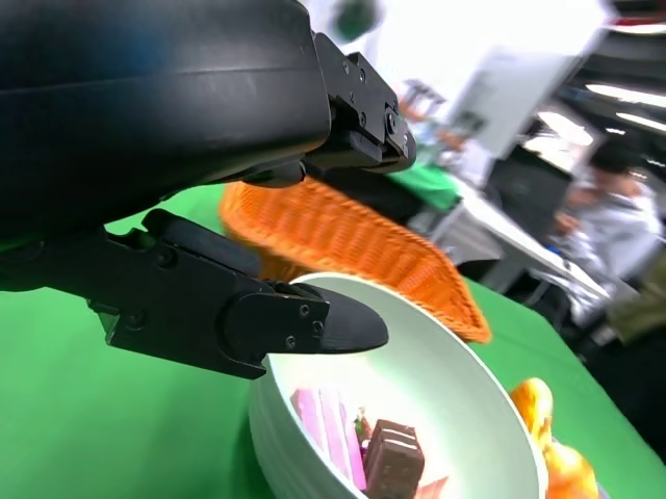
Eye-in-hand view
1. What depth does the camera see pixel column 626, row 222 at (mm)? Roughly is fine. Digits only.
1712
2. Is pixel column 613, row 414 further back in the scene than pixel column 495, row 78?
No
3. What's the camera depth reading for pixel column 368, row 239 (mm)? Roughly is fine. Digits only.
517
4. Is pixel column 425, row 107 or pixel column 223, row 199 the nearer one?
pixel column 223, row 199
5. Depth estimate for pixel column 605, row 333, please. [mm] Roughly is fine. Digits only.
1627
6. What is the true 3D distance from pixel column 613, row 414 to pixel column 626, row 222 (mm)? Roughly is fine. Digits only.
1368
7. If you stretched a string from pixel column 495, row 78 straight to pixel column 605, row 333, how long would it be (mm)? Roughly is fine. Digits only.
1095
